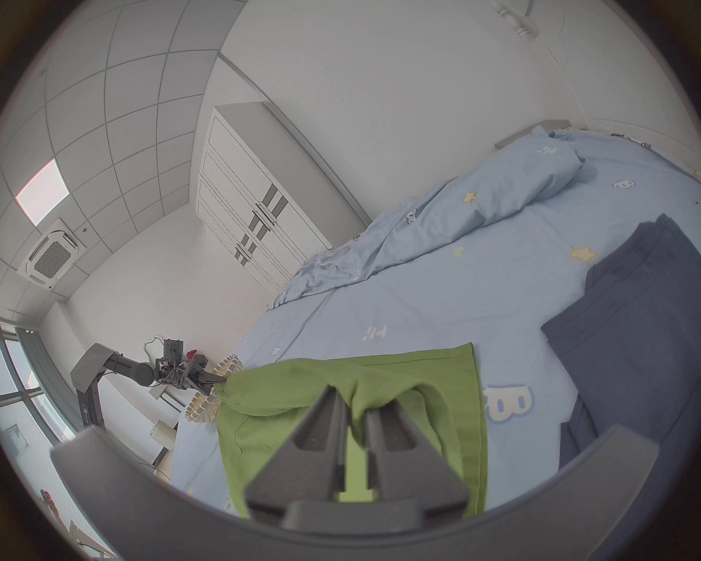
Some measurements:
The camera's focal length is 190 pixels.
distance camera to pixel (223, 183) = 1.433 meters.
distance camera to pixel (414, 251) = 0.449 meters.
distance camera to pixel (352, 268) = 0.620 meters.
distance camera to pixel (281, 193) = 1.240 meters.
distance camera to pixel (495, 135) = 0.787 meters.
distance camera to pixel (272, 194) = 1.283 meters.
